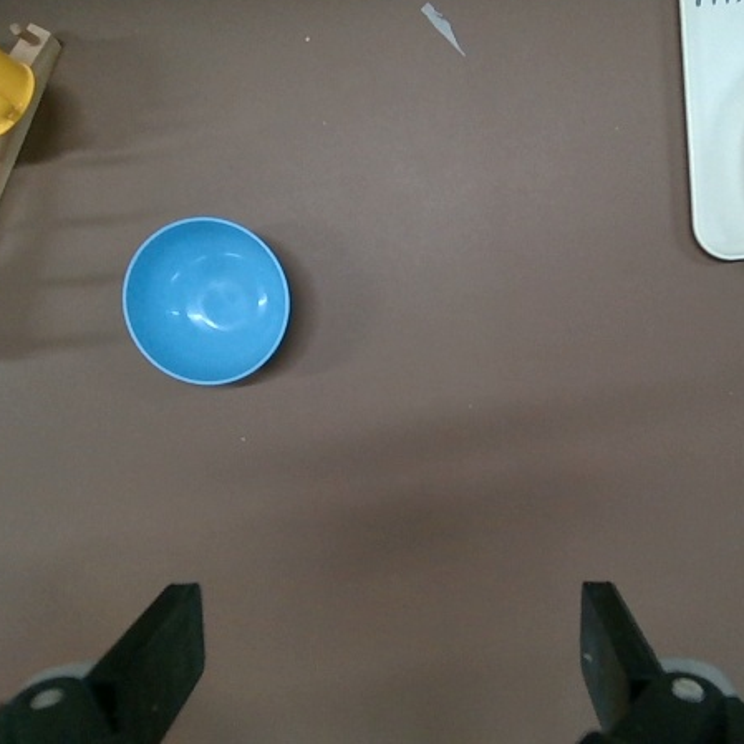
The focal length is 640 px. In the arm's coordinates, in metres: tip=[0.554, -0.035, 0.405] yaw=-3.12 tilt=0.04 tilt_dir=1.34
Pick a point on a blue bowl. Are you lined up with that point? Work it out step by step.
Blue bowl: pixel (206, 289)
Going straight down, the gripper lands at: (427, 365)
Gap right in the image ≈ -0.189 m
Gap up in the image ≈ 0.070 m
Image right, in the arm's axes = (cos(yaw), sin(yaw)) = (cos(-3.12), sin(-3.12)) = (-1.000, -0.022)
Image up, in the arm's axes = (-sin(yaw), cos(yaw)) = (0.022, -1.000)
Move = gap right * image right + gap up * image up = -0.189 * (-1.000, -0.022) + 0.070 * (0.022, -1.000) = (0.191, -0.066) m
New position = tip + move = (0.554, -0.035) + (0.191, -0.066) = (0.745, -0.101) m
Length of the move = sqrt(0.191^2 + (-0.066)^2) = 0.202 m
Lined up (within 0.02 m)? 0.202 >= 0.02, so no
